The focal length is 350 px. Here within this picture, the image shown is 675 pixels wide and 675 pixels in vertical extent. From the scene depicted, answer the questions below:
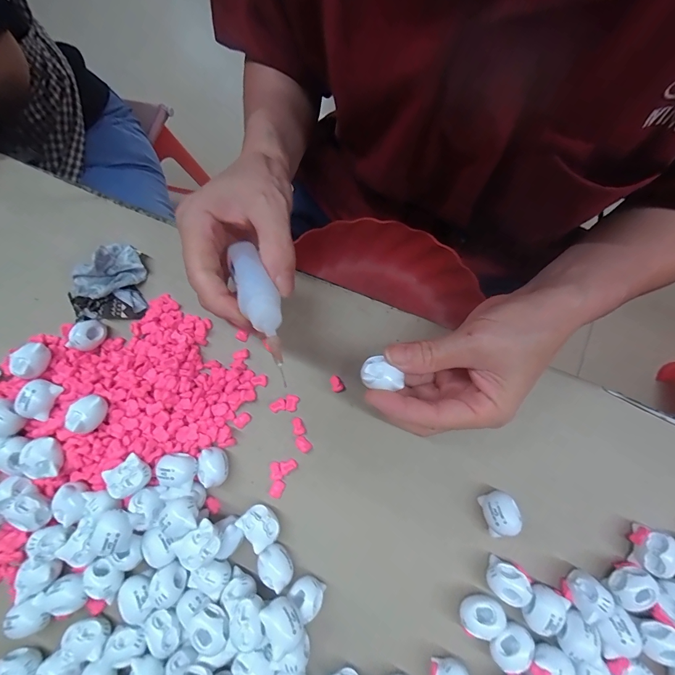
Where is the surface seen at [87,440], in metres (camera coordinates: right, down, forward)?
(-0.167, 0.069, 0.233)

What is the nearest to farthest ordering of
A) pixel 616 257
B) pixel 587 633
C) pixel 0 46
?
pixel 587 633, pixel 616 257, pixel 0 46

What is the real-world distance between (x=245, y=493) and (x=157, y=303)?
161mm

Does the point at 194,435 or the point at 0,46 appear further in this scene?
the point at 0,46

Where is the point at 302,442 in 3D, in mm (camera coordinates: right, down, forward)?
(-25, 76, 251)

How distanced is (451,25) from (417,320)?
6.78 inches

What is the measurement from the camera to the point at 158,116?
667 mm

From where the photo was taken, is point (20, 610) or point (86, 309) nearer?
point (20, 610)

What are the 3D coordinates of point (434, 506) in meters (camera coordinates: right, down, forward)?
(0.067, 0.118, 0.244)

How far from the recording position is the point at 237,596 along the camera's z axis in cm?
21.4

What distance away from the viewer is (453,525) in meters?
0.240

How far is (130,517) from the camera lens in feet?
0.717

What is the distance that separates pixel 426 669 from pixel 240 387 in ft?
0.714

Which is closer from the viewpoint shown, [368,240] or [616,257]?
[616,257]

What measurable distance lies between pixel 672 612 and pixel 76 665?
0.359 m

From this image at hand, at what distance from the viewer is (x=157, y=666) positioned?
211 mm

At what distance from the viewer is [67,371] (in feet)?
0.831

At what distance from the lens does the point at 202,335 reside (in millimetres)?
274

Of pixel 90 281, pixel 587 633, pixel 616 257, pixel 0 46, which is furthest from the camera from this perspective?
pixel 0 46

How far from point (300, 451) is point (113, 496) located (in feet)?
0.398

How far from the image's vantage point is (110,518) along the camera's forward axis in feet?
0.695

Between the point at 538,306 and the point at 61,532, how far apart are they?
0.331m

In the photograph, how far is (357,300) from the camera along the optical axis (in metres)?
0.280
